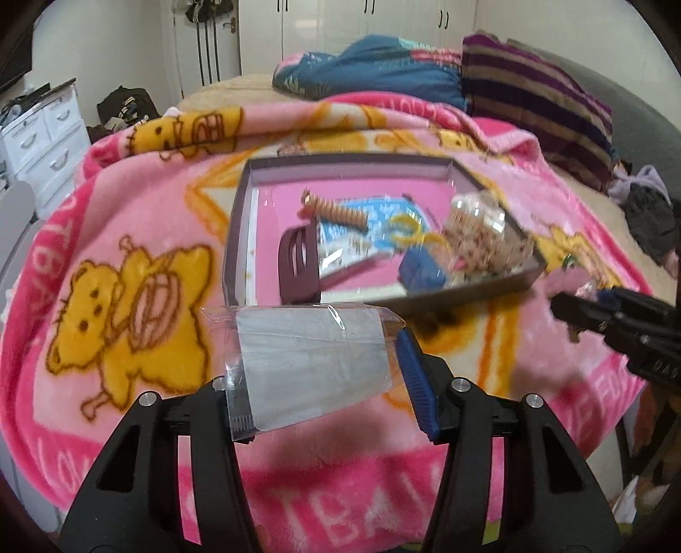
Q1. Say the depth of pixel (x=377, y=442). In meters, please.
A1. 0.145

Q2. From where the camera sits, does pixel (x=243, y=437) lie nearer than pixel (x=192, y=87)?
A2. Yep.

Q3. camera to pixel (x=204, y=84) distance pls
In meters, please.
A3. 2.189

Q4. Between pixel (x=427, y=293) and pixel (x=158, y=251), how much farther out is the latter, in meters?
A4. 0.059

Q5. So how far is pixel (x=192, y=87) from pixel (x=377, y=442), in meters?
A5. 3.549

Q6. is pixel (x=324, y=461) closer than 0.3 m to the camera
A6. Yep.

